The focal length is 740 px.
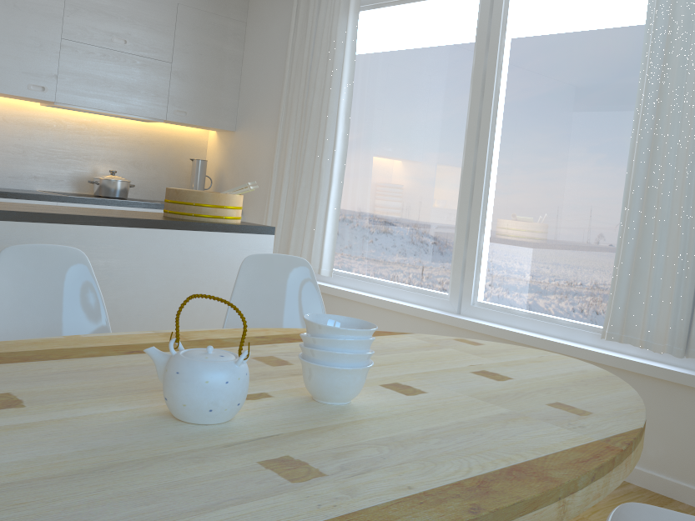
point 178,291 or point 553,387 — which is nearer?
point 553,387

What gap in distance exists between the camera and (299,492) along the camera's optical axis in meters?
1.03

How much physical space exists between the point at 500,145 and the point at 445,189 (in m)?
0.44

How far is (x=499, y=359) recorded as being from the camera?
207cm

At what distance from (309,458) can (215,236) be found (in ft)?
7.66

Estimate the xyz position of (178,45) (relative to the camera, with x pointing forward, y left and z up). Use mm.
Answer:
(5290, 1227, 1566)

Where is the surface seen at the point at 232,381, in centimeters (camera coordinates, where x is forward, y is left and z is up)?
(125, 19, -20)

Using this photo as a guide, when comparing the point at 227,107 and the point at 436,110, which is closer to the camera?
the point at 436,110

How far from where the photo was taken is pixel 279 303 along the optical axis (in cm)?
267

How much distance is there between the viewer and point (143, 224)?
3.14 metres

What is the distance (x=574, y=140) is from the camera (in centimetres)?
366

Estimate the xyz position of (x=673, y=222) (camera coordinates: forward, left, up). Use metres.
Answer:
(3.10, -1.38, 0.16)

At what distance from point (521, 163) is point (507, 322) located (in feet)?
2.76

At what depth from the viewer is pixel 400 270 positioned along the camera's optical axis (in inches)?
178

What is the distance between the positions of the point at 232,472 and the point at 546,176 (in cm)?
304

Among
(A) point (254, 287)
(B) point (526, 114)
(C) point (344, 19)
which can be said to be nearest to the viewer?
(A) point (254, 287)

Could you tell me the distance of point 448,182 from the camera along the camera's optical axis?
4256 mm

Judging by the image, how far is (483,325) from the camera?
3.89 meters

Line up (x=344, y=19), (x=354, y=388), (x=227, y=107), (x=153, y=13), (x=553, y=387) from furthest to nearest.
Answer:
(x=227, y=107) > (x=153, y=13) > (x=344, y=19) > (x=553, y=387) > (x=354, y=388)

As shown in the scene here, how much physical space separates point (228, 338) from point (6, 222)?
1.29 m

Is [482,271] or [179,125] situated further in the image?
[179,125]

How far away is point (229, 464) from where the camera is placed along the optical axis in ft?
3.61

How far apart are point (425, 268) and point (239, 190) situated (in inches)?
52.8
